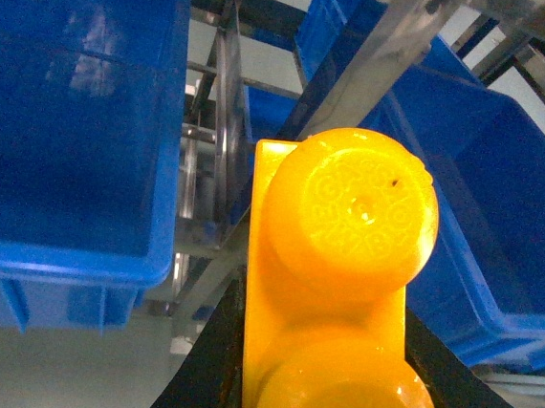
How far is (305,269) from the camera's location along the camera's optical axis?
2.46 inches

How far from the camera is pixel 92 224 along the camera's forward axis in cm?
44.4

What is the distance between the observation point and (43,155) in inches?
18.74

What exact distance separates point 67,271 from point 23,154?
305 millimetres

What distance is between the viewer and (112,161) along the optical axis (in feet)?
1.653

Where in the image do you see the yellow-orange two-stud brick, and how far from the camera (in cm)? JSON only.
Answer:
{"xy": [337, 286], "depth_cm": 6.3}

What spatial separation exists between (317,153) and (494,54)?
49.58 inches

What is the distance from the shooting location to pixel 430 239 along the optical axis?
6.3 centimetres

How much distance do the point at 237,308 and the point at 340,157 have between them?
35 millimetres

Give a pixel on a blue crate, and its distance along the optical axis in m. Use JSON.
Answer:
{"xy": [60, 133], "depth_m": 0.502}

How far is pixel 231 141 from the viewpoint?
26.19 inches

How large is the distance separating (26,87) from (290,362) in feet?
1.964

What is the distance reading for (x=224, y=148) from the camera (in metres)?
0.670

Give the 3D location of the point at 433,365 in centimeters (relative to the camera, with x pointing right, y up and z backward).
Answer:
(2.8, -2.8, -6.7)

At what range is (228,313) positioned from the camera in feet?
0.237

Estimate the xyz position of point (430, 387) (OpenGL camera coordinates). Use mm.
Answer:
(27, -31, -65)

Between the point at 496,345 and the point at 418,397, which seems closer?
the point at 418,397

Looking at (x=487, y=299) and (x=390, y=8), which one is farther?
(x=487, y=299)

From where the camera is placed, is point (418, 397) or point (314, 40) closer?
point (418, 397)
